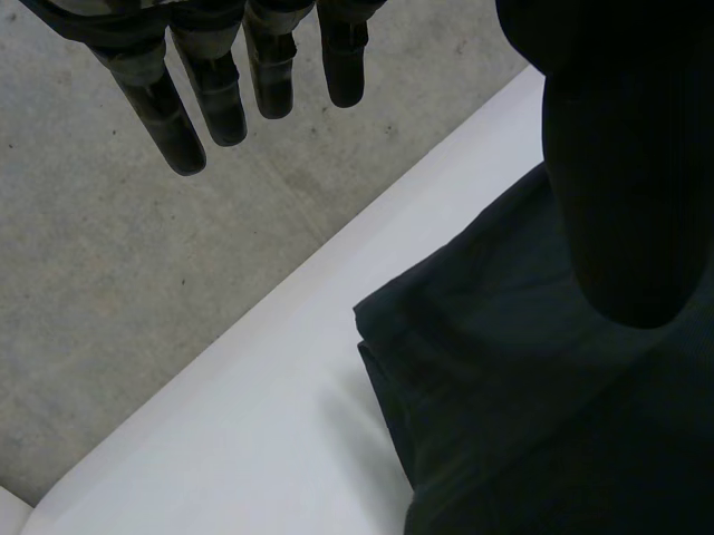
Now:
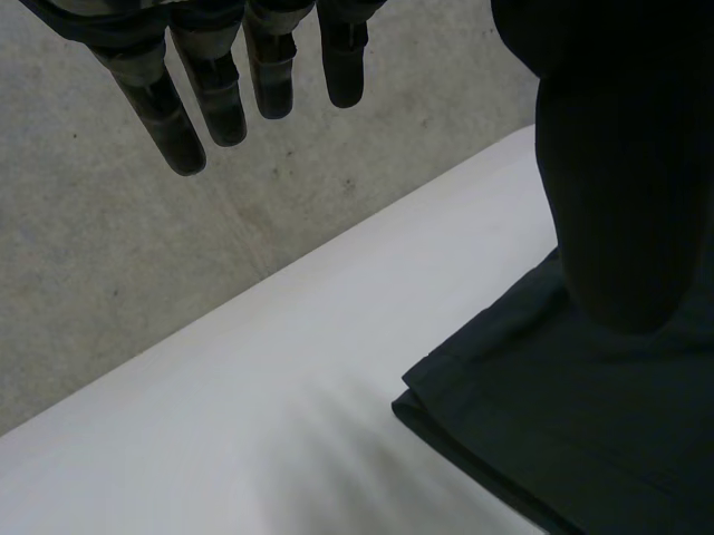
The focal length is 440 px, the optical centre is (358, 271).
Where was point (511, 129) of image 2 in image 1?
hidden
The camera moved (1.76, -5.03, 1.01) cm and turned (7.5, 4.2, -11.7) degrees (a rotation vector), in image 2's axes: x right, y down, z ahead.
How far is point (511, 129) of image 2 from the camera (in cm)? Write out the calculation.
Same point in image 1: hidden, so can't triangulate
Estimated depth ≈ 95.2 cm
